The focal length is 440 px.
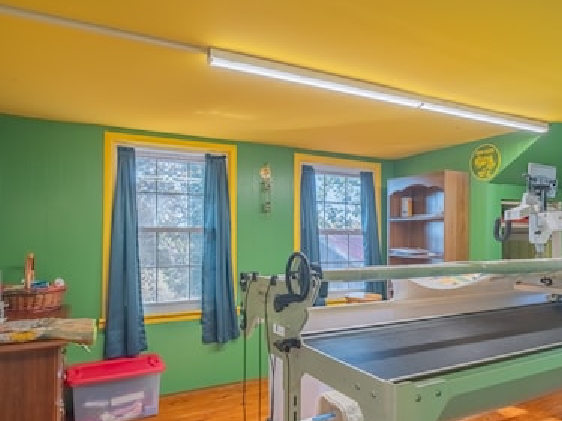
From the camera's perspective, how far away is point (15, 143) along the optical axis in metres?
3.67

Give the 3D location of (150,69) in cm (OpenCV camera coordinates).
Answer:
(-70, -77, 259)

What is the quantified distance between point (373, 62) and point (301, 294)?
1.45m

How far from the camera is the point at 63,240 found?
3.78 meters

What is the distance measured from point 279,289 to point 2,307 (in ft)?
6.69

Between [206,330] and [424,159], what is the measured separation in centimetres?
293

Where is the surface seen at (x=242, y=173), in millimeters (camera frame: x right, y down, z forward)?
(-354, -355, 4378)

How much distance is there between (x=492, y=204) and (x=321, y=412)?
10.6 ft

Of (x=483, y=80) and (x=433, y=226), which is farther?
(x=433, y=226)

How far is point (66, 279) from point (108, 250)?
37cm

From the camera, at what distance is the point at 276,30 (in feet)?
6.79

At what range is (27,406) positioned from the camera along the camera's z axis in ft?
7.75

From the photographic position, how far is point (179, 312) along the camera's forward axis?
4094mm

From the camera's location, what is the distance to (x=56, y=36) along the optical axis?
223cm

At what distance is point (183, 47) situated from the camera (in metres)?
2.24

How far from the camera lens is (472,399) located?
1686mm

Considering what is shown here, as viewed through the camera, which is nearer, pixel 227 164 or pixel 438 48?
pixel 438 48

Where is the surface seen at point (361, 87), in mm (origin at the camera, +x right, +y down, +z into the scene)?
(500, -742, 2678)

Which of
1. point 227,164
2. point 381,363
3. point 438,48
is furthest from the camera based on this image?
point 227,164

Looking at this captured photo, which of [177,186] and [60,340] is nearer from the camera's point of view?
[60,340]

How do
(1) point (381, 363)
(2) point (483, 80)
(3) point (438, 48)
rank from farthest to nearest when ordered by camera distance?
(2) point (483, 80), (3) point (438, 48), (1) point (381, 363)

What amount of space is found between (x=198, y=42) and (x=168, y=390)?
301 centimetres

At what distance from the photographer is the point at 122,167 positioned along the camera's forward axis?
12.9 feet
